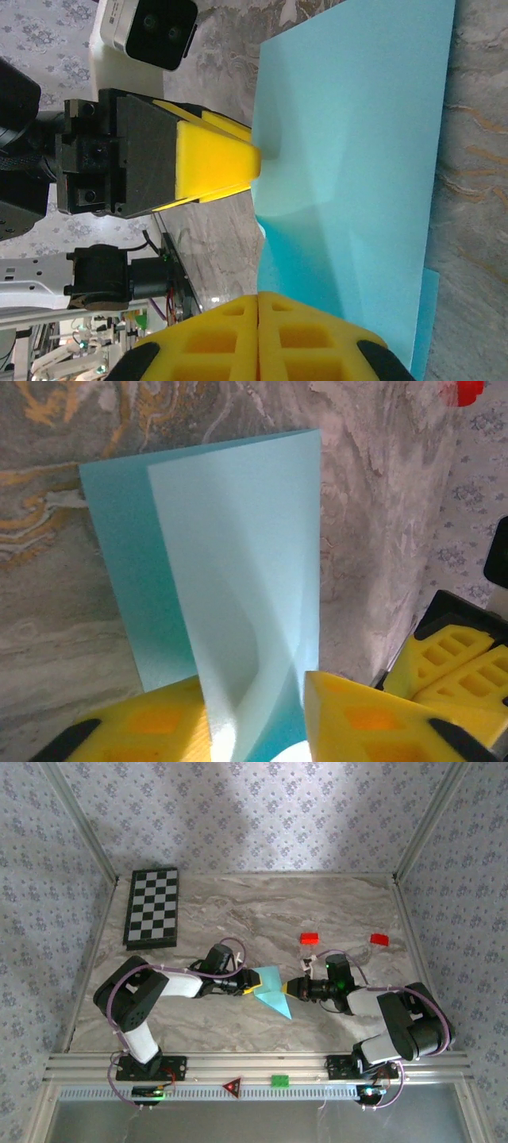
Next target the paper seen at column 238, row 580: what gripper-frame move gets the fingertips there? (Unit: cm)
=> 0.7 cm to the left / 3.3 cm up / 0.7 cm forward
